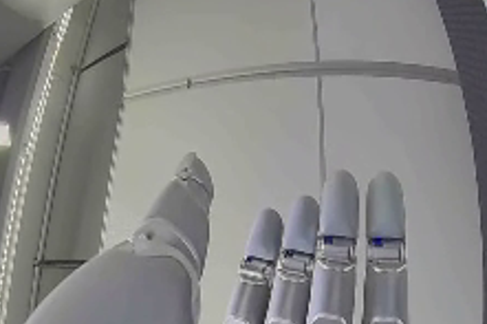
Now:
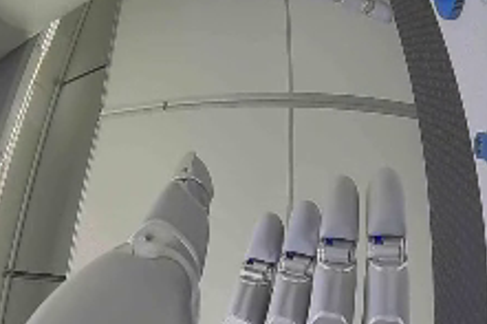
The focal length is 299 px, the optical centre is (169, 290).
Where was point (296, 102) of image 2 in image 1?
[325, 71]
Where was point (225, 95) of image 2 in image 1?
[251, 69]
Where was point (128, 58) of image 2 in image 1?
[148, 38]
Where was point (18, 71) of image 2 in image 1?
[36, 63]
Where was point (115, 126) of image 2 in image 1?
[139, 108]
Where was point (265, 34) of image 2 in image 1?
[287, 3]
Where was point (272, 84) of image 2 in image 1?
[298, 54]
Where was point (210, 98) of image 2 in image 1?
[235, 72]
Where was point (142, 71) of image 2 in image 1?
[163, 51]
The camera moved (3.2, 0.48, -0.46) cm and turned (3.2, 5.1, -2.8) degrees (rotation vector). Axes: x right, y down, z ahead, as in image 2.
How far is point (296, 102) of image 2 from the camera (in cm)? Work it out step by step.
Match in image 1: (325, 71)
Lens distortion: too large to triangulate
Depth by eye ~ 92.1 cm
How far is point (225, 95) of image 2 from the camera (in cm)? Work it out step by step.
Match in image 1: (251, 69)
Lens distortion: too large to triangulate
Depth by eye ~ 103.6 cm
